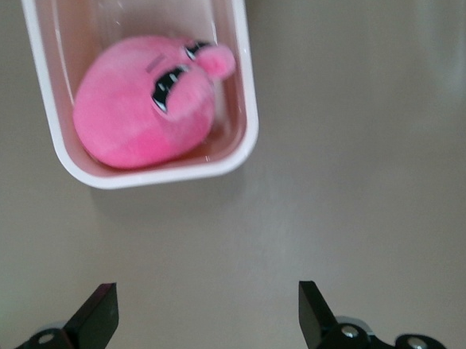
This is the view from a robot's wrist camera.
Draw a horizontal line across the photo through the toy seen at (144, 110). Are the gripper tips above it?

no

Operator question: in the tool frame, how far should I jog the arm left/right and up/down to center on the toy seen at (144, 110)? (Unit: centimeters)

8 centimeters to the left, 11 centimeters up

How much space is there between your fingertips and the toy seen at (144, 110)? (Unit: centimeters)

around 23 centimeters

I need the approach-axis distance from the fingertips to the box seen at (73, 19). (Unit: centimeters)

around 28 centimeters

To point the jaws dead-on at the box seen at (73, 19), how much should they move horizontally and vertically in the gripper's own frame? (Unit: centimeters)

19 centimeters to the left, 24 centimeters up

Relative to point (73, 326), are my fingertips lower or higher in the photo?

higher

